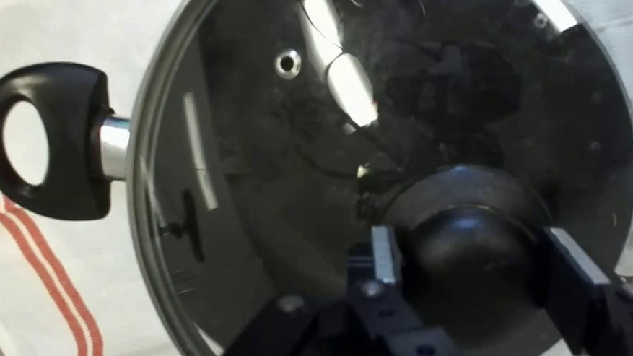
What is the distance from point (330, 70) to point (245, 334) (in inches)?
4.46

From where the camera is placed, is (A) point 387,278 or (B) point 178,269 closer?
(A) point 387,278

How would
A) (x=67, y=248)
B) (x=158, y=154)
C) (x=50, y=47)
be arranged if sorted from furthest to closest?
(x=67, y=248) → (x=50, y=47) → (x=158, y=154)

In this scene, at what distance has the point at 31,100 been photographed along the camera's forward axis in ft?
0.857

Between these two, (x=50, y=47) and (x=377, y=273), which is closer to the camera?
(x=377, y=273)

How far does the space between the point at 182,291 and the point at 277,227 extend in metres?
0.050

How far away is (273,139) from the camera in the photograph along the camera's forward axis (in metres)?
0.205

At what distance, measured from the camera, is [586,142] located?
0.192 metres

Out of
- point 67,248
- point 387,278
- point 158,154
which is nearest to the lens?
point 387,278

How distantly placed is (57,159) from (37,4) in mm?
135

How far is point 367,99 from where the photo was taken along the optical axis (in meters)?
0.194

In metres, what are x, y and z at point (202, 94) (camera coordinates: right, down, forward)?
(-0.042, -0.031, 0.205)

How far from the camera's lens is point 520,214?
15.6 centimetres

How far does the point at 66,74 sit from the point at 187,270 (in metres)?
0.112

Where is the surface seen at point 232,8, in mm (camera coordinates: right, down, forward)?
(-29, -60, 195)

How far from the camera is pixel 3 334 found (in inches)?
18.20

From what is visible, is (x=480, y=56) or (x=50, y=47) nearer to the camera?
(x=480, y=56)

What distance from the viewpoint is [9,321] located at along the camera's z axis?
45.6 cm

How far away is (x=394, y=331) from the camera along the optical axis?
4.05 inches

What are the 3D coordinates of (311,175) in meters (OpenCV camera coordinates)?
(-0.002, -0.001, 0.206)

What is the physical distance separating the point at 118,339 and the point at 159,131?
0.974ft

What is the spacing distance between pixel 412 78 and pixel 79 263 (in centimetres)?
33.4

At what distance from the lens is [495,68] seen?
7.37 inches
